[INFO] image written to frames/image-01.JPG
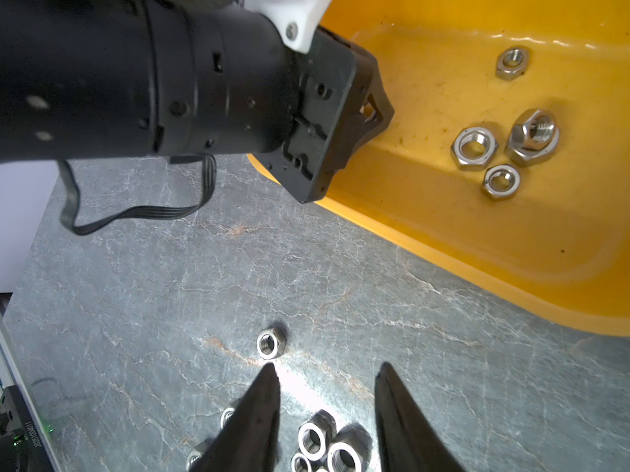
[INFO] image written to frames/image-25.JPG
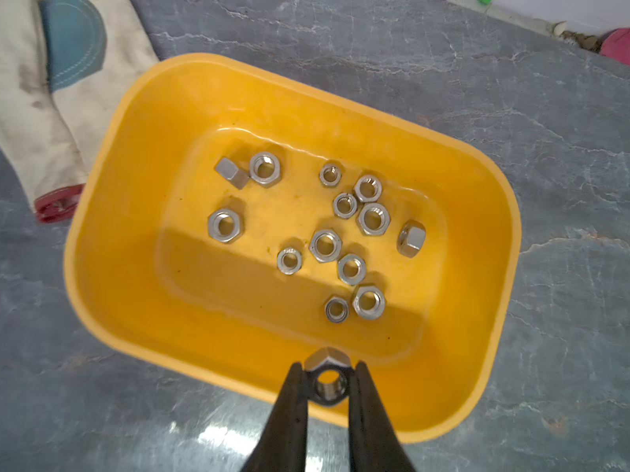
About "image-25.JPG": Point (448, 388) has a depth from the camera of 16.3 centimetres.
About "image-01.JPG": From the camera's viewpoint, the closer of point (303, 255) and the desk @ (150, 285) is point (303, 255).
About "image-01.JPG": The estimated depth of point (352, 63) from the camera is 9.3 centimetres.
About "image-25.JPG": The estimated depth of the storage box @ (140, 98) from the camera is 15.9 centimetres.
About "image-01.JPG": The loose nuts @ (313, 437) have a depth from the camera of 19.4 centimetres.
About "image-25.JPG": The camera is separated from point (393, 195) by 21.4 centimetres.
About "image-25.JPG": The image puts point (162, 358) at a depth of 15.0 centimetres.
